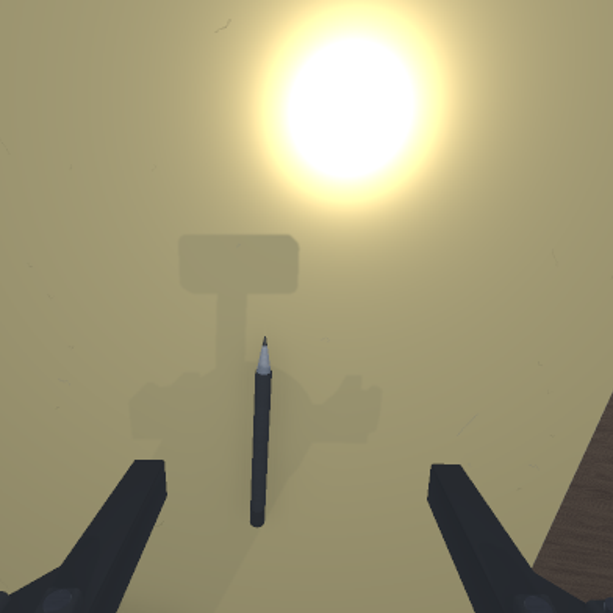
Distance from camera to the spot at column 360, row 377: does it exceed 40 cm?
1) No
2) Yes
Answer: 1)
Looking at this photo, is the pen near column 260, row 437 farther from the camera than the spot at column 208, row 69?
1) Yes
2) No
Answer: 1)
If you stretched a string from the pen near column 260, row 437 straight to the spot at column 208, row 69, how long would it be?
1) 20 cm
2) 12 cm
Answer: 1)
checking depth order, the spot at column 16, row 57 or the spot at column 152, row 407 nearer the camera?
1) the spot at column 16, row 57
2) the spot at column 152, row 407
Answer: 1)
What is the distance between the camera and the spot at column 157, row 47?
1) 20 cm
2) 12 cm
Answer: 1)
